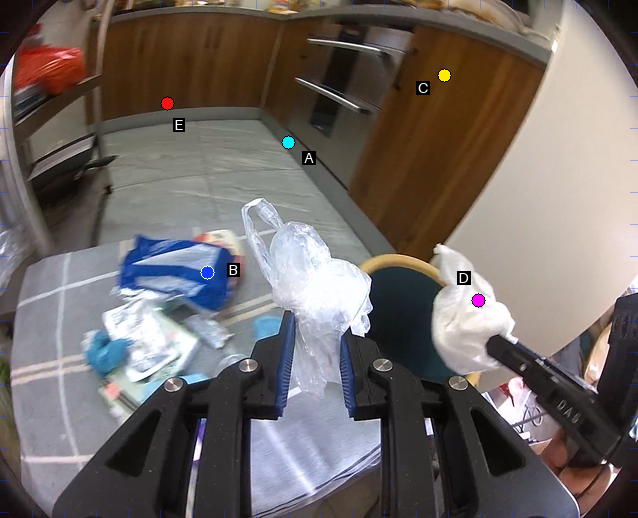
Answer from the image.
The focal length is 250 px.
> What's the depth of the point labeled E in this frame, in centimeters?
~104.5 cm
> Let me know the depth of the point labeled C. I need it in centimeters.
~40.8 cm
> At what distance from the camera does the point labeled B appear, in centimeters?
~26.1 cm
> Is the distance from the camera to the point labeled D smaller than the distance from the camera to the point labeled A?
Yes
